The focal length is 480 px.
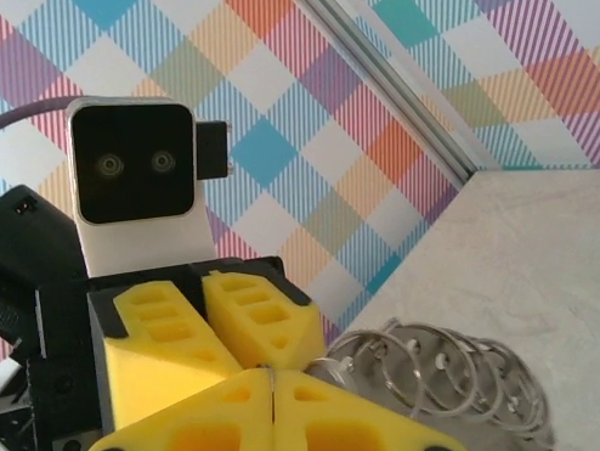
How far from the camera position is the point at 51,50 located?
0.674m

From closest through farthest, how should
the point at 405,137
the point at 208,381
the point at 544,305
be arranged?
the point at 208,381 → the point at 544,305 → the point at 405,137

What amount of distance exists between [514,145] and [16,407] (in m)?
0.751

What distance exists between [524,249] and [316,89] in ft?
1.356

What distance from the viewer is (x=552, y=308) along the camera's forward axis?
548mm

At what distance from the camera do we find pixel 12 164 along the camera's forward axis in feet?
2.202

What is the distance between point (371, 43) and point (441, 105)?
160 millimetres

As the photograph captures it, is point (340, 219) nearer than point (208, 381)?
No

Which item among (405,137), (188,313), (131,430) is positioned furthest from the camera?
(405,137)

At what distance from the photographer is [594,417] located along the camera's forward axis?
436 mm

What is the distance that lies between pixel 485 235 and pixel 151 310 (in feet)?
2.196

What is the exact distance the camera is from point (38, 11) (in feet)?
2.176

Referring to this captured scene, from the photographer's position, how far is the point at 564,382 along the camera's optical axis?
18.79 inches

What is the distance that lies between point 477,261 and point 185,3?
59.1cm

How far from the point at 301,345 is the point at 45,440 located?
108 millimetres

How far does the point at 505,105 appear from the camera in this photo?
0.711 meters

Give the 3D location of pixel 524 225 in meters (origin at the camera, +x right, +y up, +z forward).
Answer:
(0.307, 0.000, 0.677)

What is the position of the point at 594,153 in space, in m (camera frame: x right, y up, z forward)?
(0.395, 0.097, 0.666)

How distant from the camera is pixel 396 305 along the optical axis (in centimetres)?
75.5

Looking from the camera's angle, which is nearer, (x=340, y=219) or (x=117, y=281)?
(x=117, y=281)

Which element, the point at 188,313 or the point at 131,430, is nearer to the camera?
the point at 131,430

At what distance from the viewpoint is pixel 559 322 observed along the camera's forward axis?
0.528m

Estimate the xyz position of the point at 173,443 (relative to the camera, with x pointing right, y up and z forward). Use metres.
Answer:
(-0.018, -0.031, 0.068)
